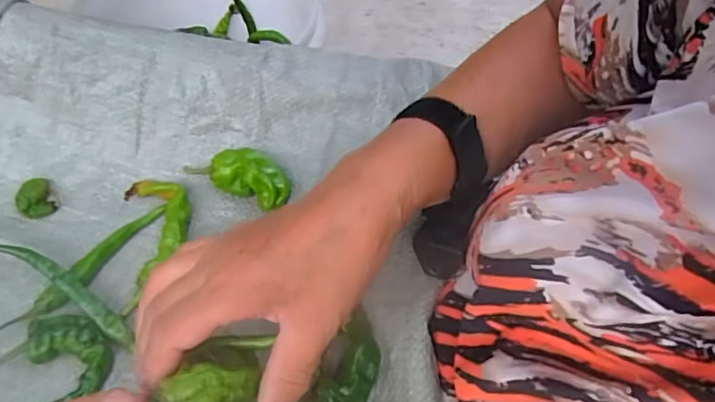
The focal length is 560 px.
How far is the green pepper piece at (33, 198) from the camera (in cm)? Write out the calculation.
Edge pixels: (14, 203), (57, 203)
True size ~ 3.2 cm
Apparent size = 57 - 14 = 43 px
Distance = focal length * true size / apparent size = 560 * 3.2 / 43 = 41.7 cm
